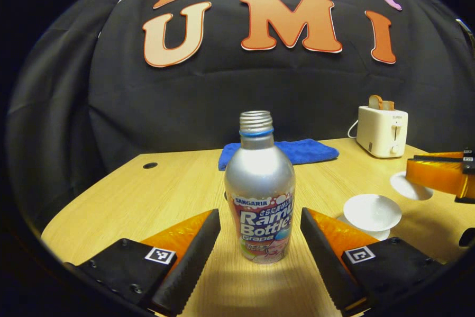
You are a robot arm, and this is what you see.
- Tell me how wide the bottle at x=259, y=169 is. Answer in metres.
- Roughly 0.054 metres.
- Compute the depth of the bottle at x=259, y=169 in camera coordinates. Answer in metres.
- Roughly 0.118 metres.
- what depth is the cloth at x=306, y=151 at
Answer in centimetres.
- Roughly 46.6 centimetres.
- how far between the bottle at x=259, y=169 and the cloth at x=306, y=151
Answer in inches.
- Roughly 14.8 inches.
